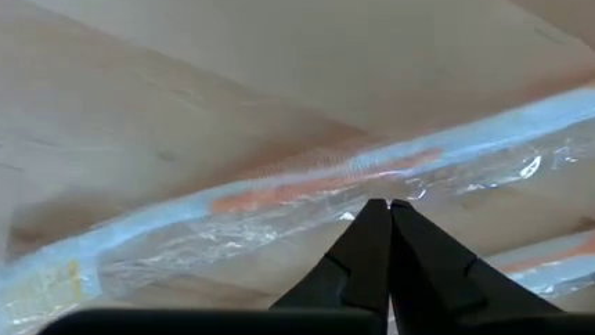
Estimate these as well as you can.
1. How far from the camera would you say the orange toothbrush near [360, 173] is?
12.0 centimeters.
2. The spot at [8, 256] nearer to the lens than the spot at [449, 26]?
No.
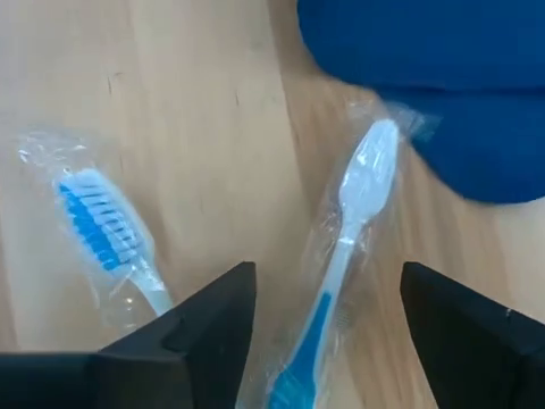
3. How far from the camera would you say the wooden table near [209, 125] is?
11.6 centimeters.
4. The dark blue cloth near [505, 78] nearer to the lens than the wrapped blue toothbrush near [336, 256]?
No.
